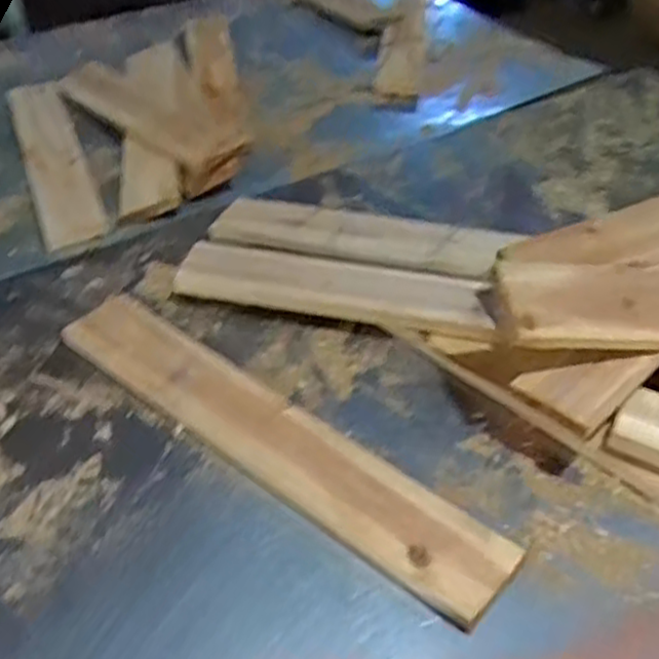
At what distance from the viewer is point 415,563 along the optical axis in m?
0.637

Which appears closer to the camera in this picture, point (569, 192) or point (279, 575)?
point (279, 575)

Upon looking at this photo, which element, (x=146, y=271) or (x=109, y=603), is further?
(x=146, y=271)

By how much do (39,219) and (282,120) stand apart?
1.746ft

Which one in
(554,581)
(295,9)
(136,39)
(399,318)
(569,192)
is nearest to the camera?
(554,581)

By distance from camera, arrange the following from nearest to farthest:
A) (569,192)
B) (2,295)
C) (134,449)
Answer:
(134,449), (2,295), (569,192)

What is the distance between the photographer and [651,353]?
2.394 ft

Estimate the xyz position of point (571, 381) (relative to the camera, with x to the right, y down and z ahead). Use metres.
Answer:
(0.227, 0.049, 0.712)

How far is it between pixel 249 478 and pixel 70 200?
0.578 meters

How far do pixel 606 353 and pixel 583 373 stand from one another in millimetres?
28

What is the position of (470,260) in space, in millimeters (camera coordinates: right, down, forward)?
(169, -83, 904)

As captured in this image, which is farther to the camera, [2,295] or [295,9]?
[295,9]

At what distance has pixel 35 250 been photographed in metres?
1.038

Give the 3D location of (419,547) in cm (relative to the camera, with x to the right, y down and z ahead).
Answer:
(7.6, 18.5, 64.4)

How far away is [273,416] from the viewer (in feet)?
2.502

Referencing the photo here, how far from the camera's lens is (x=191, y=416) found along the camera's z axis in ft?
2.525

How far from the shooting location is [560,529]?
0.686 meters

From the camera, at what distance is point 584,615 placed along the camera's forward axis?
605mm

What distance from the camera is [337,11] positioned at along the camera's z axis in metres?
1.690

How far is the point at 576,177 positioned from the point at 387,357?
498 mm

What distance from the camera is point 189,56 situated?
1.537 m

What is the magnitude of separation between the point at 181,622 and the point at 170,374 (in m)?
0.270

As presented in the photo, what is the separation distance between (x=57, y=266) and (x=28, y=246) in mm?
74
